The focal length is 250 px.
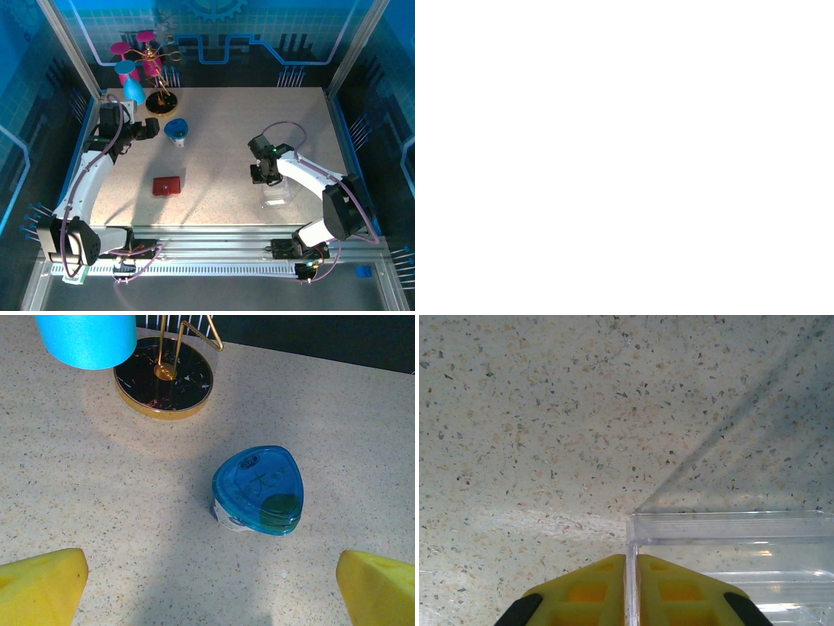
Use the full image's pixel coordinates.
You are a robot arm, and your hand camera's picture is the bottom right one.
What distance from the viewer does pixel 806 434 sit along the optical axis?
127 millimetres

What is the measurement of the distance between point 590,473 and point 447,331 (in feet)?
0.31

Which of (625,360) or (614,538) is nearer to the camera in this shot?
(625,360)

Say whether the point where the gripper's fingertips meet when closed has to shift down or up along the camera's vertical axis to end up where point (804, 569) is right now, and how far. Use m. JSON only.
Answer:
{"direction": "down", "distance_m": 0.022}

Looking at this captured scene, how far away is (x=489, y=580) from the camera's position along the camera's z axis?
0.15 metres

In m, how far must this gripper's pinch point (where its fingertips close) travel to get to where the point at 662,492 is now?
0.05

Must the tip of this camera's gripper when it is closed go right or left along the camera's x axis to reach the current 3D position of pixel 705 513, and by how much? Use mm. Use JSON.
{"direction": "right", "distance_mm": 41}

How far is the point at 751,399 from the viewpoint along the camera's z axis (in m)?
0.12

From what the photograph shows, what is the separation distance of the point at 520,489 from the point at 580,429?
0.05 meters

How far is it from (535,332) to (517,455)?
6.1cm

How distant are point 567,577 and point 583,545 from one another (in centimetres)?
7.6

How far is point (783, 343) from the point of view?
0.381ft

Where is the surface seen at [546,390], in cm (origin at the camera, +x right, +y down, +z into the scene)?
(-3.9, -4.1, 12.4)

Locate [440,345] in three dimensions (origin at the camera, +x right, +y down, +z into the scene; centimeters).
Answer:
(-8.9, -6.1, 12.0)

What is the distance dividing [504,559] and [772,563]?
15.8 cm

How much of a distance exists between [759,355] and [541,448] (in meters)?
0.12

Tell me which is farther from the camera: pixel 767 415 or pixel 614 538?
pixel 614 538

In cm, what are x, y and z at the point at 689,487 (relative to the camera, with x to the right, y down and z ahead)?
(3.3, 0.8, 13.6)

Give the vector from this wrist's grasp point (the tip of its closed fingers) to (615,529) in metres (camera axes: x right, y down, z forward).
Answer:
(-0.008, -0.003, 0.051)

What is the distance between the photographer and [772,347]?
0.383 feet

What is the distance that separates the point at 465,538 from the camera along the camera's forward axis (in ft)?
0.48

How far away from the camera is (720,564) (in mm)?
148

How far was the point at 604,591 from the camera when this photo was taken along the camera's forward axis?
68 mm

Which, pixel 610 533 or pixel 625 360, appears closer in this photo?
pixel 625 360

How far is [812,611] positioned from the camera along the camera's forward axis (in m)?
0.16
